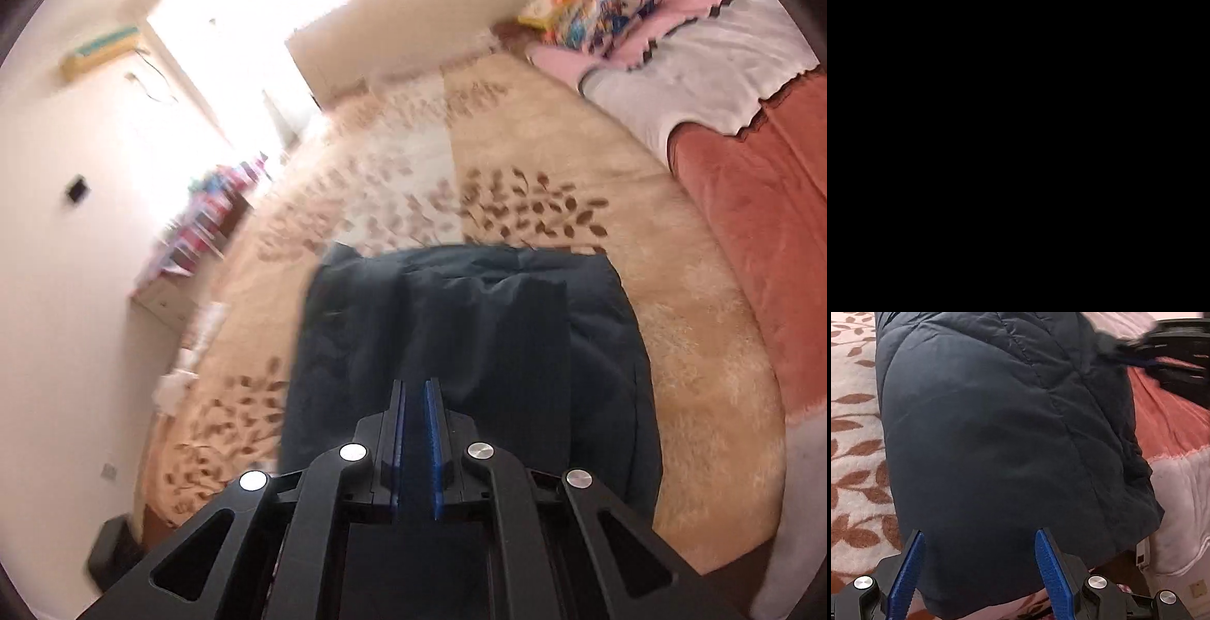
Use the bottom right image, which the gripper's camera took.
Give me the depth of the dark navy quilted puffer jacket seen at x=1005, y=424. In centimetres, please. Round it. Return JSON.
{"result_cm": 15}
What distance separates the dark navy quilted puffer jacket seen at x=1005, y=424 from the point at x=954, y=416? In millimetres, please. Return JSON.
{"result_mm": 31}
